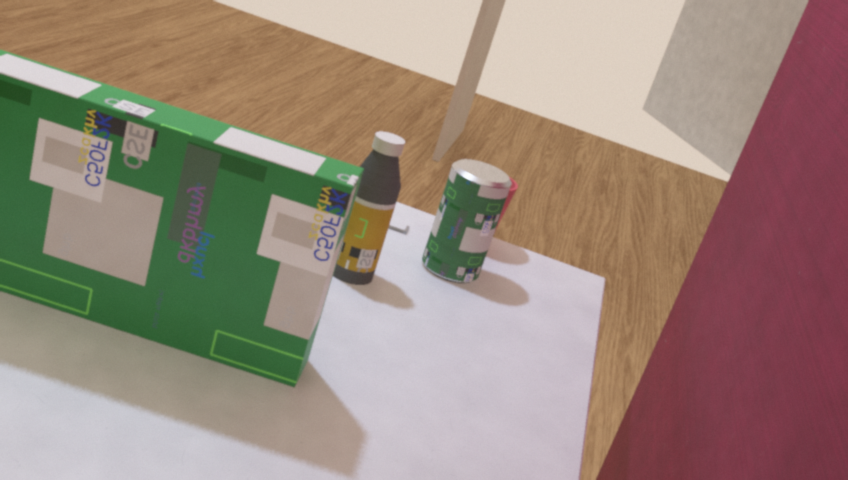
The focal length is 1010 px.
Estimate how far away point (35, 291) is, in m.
0.81
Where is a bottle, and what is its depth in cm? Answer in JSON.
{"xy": [371, 211], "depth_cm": 98.6}
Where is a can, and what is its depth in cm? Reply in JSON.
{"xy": [466, 221], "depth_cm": 106.0}
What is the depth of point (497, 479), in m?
0.79
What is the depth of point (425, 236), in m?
1.19
